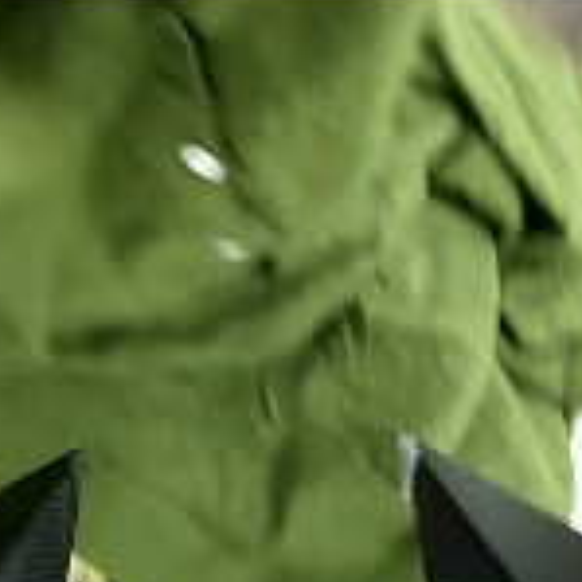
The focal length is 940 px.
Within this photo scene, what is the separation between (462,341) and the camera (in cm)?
53.0

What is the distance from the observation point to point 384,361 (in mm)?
519

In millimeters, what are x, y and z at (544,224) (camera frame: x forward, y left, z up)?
(553, -145, 38)

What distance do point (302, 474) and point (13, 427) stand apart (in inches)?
6.32

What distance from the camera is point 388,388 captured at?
519 millimetres

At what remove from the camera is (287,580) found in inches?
20.20

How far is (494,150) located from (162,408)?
0.768ft

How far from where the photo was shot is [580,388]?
60.3 cm

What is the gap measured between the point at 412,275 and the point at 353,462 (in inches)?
4.27

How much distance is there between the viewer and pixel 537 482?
536mm

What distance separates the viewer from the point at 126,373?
47.1cm

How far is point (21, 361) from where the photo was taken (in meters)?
0.448

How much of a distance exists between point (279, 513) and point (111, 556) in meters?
0.096

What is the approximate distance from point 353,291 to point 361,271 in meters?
0.011

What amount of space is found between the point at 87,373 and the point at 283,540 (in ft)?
0.488

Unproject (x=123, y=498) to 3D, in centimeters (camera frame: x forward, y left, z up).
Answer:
(48.2, 8.8, -10.8)

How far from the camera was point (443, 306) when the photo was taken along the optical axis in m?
0.529

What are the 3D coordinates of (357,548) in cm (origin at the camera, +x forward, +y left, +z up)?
(51.9, -3.7, -14.3)
